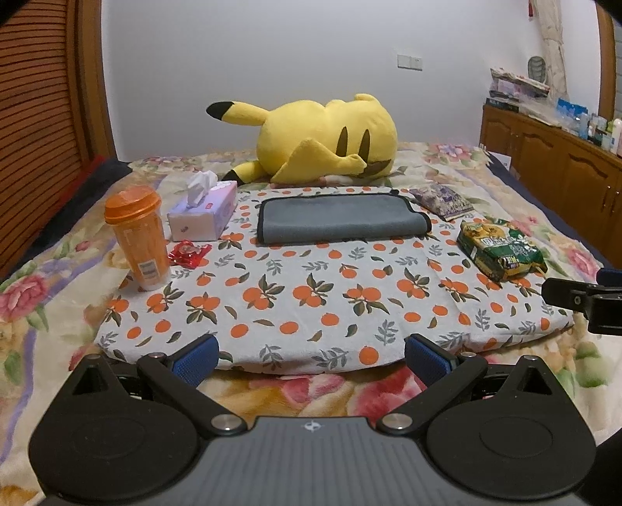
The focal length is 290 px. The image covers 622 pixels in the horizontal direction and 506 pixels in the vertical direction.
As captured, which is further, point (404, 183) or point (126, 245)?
point (404, 183)

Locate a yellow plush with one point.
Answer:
(322, 140)

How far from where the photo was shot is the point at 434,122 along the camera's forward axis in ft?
5.506

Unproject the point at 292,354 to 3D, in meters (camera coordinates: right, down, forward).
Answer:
(-0.022, 0.089, 0.294)

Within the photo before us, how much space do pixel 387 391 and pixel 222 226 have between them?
38.8 centimetres

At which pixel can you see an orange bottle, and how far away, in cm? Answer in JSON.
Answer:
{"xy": [136, 233], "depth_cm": 31.8}

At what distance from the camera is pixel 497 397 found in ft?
0.201

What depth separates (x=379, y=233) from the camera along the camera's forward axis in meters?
0.486

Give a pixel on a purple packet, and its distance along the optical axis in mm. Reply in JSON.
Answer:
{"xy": [441, 200], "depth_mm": 570}

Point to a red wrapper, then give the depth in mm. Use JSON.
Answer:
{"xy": [188, 253], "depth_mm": 431}

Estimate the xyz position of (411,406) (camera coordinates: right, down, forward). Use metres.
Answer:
(0.025, 0.036, 0.066)

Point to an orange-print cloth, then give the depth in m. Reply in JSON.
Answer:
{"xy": [311, 307], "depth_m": 0.355}

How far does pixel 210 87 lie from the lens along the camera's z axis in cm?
144.4

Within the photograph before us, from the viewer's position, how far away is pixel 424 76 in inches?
58.31

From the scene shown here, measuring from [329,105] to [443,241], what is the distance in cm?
52.4

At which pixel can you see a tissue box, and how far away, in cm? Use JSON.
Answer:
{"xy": [204, 212], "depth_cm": 45.6}

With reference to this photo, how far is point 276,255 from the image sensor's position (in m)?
0.447

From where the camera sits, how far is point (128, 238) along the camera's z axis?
318 mm

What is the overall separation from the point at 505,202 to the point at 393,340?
683 millimetres

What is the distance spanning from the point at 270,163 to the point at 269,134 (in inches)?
3.18

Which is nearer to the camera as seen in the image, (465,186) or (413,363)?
(413,363)

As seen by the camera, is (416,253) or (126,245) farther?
(416,253)

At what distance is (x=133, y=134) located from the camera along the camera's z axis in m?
1.537
